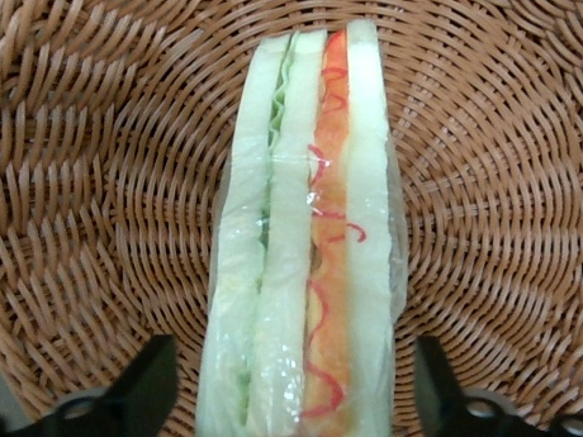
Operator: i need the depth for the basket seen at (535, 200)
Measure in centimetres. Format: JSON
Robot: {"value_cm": 20.2}
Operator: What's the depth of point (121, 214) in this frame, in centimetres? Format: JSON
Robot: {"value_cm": 23.0}
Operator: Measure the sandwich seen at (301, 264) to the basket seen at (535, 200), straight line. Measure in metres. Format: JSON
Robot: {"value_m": 0.123}
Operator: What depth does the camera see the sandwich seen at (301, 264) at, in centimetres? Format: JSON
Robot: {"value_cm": 13.5}
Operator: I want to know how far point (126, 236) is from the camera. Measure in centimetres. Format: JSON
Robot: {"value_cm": 23.4}
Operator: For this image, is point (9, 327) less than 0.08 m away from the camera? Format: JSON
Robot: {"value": false}
